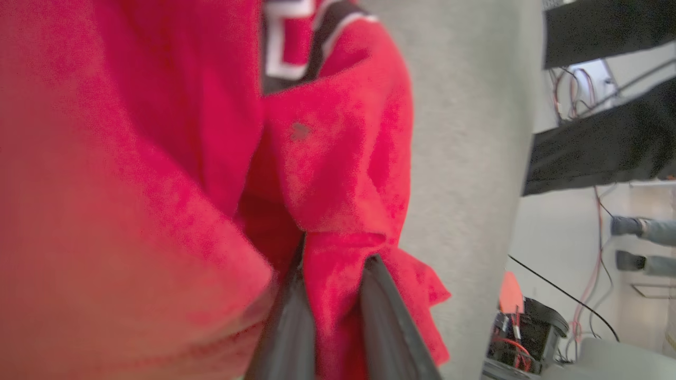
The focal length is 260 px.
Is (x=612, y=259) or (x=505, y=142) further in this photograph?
(x=612, y=259)

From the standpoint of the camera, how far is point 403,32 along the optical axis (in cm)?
15.7

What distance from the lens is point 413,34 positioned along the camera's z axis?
16.2 cm

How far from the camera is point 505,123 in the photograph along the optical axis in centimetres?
23.9

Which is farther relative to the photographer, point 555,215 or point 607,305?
point 607,305

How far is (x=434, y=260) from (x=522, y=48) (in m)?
0.27

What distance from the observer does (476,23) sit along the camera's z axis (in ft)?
0.68

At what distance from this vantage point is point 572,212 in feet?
4.53

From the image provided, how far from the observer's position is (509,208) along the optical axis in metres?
0.25

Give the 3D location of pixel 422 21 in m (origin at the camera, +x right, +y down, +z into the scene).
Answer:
(0.056, -0.120, 0.167)

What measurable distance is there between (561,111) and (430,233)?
1720mm

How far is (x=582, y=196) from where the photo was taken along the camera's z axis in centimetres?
147.0

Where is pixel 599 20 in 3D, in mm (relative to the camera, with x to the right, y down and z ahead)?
(633, -440, 572)

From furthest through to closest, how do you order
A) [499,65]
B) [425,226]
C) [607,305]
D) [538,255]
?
[607,305] > [538,255] > [499,65] > [425,226]

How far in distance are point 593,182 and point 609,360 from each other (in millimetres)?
387

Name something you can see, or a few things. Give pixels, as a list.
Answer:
- garment (158,158)

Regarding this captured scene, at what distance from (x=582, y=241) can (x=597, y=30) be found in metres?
1.32

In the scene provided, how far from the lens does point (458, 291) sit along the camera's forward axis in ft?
0.64
